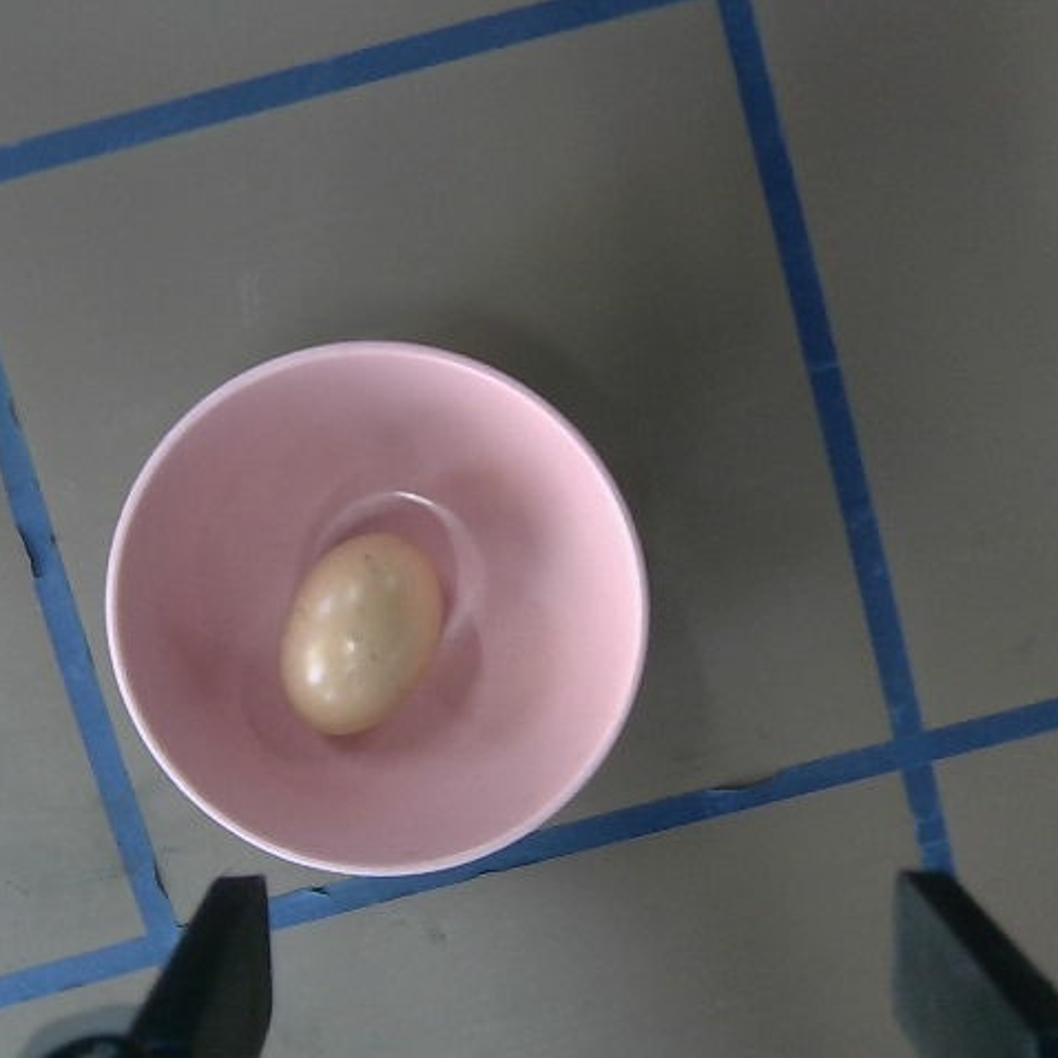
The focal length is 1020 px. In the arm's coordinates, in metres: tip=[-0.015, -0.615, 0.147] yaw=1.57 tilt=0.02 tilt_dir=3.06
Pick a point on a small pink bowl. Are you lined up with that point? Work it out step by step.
Small pink bowl: at (534, 727)
Going straight down, the gripper lands at: (539, 698)
Error right in the picture ≈ -0.002 m
Error up in the picture ≈ -0.008 m
Picture right, in the arm's axes = (cos(yaw), sin(yaw)) = (cos(1.57), sin(1.57)) = (0.001, 1.000)
Picture up, in the arm's axes = (-sin(yaw), cos(yaw)) = (-1.000, 0.001)
Move = error right × picture right + error up × picture up = -0.002 × (0.001, 1.000) + (-0.008) × (-1.000, 0.001) = (0.008, -0.002) m
New position = tip + move = (-0.015, -0.615) + (0.008, -0.002) = (-0.007, -0.617) m
Distance to move = √(0.008² + (-0.002)²) = 0.008 m
Lined up (within 0.02 m)? 0.008 < 0.02, so yes
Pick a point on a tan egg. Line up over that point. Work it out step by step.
Tan egg: at (361, 636)
Going straight down, the gripper lands at: (539, 698)
Error right in the picture ≈ -0.048 m
Error up in the picture ≈ 0.019 m
Picture right, in the arm's axes = (cos(yaw), sin(yaw)) = (cos(1.57), sin(1.57)) = (0.001, 1.000)
Picture up, in the arm's axes = (-sin(yaw), cos(yaw)) = (-1.000, 0.001)
Move = error right × picture right + error up × picture up = -0.048 × (0.001, 1.000) + 0.019 × (-1.000, 0.001) = (-0.019, -0.048) m
New position = tip + move = (-0.015, -0.615) + (-0.019, -0.048) = (-0.034, -0.663) m
Distance to move = √((-0.019)² + (-0.048)²) = 0.052 m
Already lined up (within 0.02 m)? 0.052 ≥ 0.02, so no
